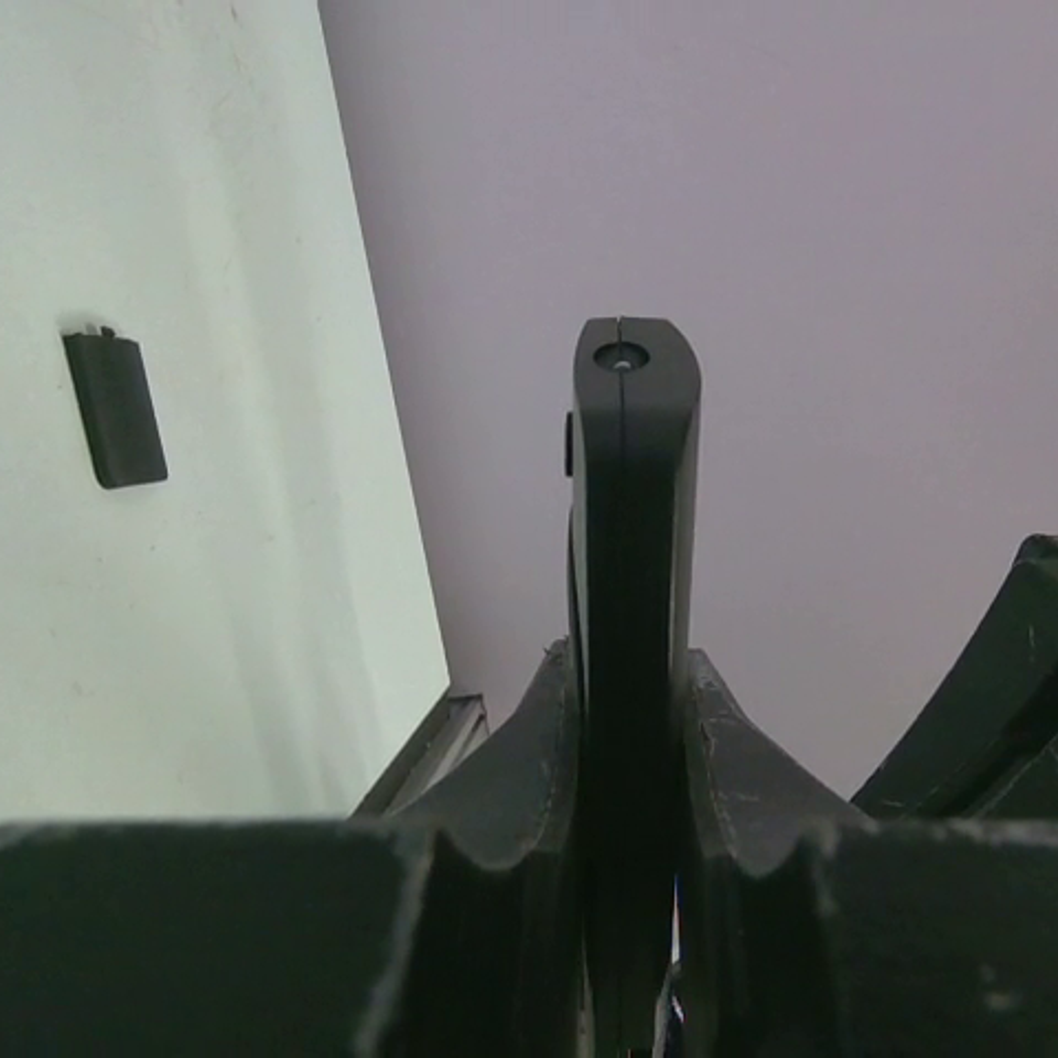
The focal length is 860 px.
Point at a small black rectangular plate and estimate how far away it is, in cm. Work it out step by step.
Location: (115, 408)
Edge pixels: (96, 322), (132, 486)
Size in pixels = sqrt((132 - 96)^2 + (486 - 322)^2) = 168 px
Actual size: about 6.4 cm
Distance from the camera = focal length * actual size / size in pixels = 860 * 6.4 / 168 = 32.8 cm
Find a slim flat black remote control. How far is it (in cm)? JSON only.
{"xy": [635, 461], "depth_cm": 8.1}
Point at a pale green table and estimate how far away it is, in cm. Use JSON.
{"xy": [155, 596], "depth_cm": 33.5}
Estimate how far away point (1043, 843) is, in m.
0.037
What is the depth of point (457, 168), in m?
0.730
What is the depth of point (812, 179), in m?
0.730
